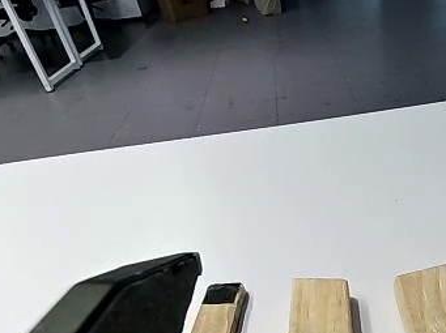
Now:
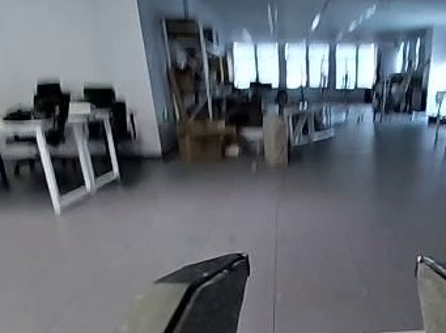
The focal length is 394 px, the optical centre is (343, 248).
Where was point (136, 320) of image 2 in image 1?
on the gripper
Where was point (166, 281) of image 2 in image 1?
on the gripper
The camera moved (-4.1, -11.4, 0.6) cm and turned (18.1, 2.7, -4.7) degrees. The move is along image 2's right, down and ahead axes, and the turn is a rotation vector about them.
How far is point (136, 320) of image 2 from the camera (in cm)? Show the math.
Same point in image 1: it moves with the camera, so can't triangulate
Depth by eye: about 6.7 cm
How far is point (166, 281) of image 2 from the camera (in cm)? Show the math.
Same point in image 1: it moves with the camera, so can't triangulate
Depth by eye: about 7.7 cm
